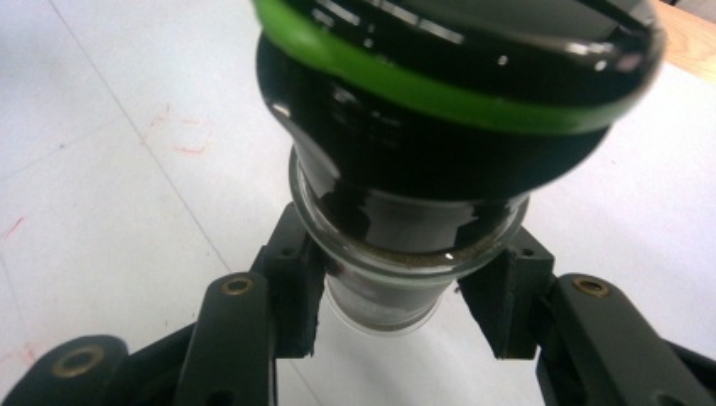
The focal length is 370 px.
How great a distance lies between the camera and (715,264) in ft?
0.574

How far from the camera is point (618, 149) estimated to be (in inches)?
8.27

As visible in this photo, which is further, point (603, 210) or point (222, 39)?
point (222, 39)

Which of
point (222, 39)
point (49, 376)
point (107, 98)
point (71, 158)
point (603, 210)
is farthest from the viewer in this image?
point (222, 39)

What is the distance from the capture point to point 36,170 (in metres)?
0.223

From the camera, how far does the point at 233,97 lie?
0.246 meters

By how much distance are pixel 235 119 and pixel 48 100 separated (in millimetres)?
137

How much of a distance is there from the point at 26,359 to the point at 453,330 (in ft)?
0.647

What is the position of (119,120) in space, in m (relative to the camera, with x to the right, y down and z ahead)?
(-0.157, -0.054, 0.240)

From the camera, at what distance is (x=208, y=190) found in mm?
210

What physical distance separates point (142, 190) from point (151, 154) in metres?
0.026

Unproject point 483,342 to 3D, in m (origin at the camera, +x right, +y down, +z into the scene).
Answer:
(0.056, 0.062, 0.163)

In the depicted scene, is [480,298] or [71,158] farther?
[71,158]

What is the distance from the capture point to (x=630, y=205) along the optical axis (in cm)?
19.2

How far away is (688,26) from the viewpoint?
0.285m

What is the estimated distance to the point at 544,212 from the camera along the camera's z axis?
0.633ft

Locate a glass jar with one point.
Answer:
[397,229]
